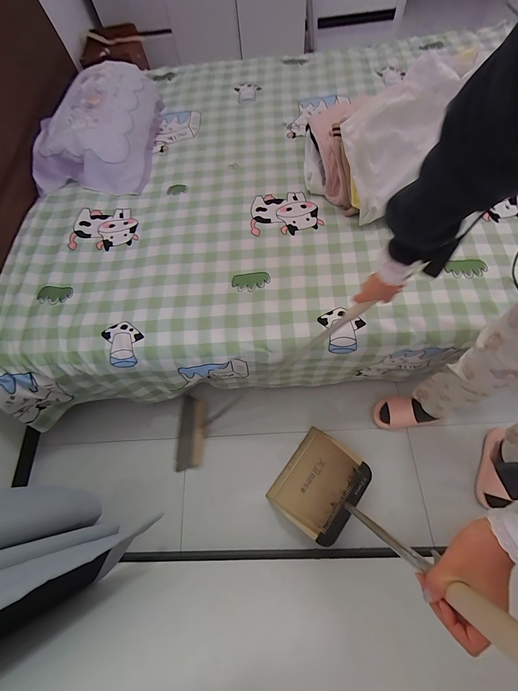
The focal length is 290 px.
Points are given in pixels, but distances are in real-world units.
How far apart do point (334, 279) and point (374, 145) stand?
1.266ft

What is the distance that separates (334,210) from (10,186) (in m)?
1.159

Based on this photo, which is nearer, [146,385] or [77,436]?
[146,385]

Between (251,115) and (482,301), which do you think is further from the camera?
(251,115)

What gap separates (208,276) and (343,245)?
1.394 feet

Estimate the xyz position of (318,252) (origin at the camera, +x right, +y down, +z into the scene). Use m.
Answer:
(0.186, -0.288, 0.882)

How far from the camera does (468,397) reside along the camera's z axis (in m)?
0.759

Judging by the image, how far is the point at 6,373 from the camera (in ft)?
2.595

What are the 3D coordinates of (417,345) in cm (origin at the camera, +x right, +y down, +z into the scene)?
(42.3, -0.1, 76.0)

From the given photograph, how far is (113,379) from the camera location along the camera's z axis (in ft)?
2.747

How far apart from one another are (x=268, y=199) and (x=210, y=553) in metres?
1.173

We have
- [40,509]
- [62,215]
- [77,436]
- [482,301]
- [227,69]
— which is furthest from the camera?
[227,69]

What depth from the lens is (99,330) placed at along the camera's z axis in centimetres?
81.0

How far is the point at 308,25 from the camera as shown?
1884 mm

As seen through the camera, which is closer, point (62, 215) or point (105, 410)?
point (62, 215)

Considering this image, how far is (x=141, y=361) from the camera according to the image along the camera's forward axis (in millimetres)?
789

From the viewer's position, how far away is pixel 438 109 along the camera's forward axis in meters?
0.777

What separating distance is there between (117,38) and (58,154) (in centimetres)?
100.5

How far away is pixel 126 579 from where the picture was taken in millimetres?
760

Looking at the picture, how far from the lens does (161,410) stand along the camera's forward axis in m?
1.313

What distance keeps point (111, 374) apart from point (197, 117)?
1.095 meters

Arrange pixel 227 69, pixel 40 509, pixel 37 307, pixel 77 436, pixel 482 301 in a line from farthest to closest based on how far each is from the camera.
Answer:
pixel 227 69 → pixel 77 436 → pixel 37 307 → pixel 482 301 → pixel 40 509

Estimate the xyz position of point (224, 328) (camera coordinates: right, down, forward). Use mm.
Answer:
(-96, -47, 787)
